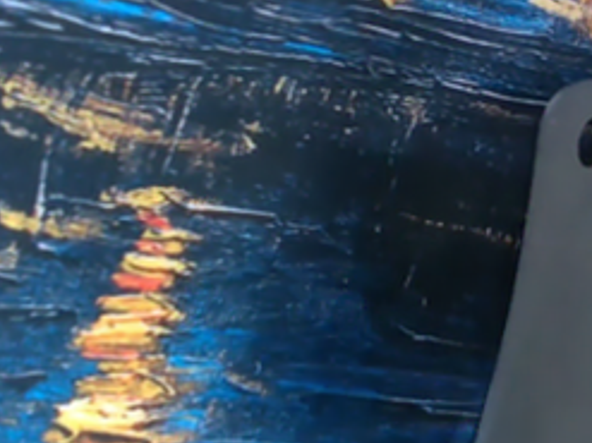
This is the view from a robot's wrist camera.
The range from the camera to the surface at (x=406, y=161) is 23.8 centimeters.
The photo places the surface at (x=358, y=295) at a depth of 24.5 centimeters.
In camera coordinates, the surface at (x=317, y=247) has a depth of 23.8 centimeters.
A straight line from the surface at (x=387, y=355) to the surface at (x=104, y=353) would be 6.4 centimeters long.
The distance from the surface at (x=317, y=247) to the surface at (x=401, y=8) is 5.5 centimeters.
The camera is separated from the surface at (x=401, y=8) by 22.5 centimeters.
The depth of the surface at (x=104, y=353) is 22.8 centimeters.
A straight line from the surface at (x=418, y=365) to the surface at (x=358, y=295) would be 2.6 centimeters long.
